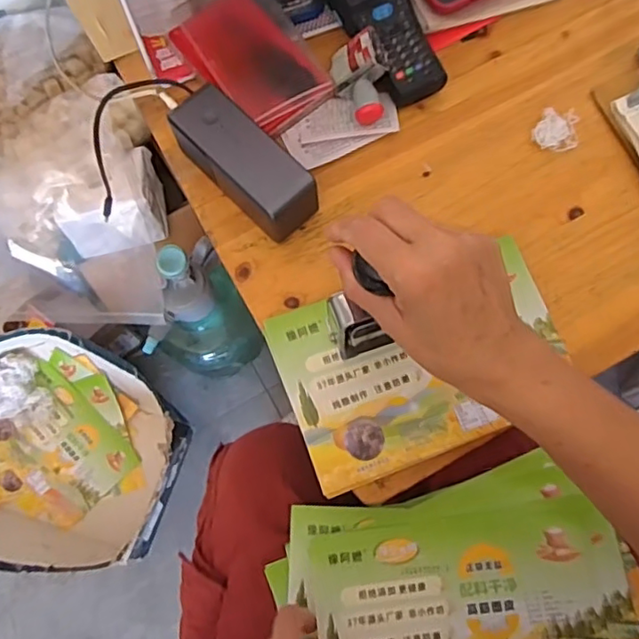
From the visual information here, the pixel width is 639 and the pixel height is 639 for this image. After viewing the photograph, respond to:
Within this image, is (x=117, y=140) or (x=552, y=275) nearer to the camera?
(x=552, y=275)

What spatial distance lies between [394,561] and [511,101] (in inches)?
15.88

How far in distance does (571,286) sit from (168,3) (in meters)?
0.426

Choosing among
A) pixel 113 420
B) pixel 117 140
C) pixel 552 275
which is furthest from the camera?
pixel 113 420

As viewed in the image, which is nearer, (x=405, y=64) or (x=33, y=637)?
(x=405, y=64)

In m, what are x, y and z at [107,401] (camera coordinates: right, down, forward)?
(-0.296, 0.116, 0.840)

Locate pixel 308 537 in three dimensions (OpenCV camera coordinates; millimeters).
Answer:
(-8, 169, 455)

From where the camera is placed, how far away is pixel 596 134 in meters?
0.514

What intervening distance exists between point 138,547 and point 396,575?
445 millimetres

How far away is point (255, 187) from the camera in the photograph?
46.6 centimetres

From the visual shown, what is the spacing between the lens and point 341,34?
0.544m

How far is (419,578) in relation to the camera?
1.453ft

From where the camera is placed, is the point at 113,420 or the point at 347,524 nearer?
the point at 347,524

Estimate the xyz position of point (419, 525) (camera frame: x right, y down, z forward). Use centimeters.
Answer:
(7.9, 16.1, 45.4)

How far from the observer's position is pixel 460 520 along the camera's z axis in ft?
1.484

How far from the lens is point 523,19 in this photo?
55.4cm

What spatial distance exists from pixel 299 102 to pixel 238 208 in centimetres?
10.7

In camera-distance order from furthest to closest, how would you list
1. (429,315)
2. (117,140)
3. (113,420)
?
(113,420) > (117,140) > (429,315)

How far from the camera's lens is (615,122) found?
510 millimetres

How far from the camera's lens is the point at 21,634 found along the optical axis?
896mm

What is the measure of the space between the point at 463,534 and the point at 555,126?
35.0cm

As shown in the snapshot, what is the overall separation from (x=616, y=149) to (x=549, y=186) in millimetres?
66

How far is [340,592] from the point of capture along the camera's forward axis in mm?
437
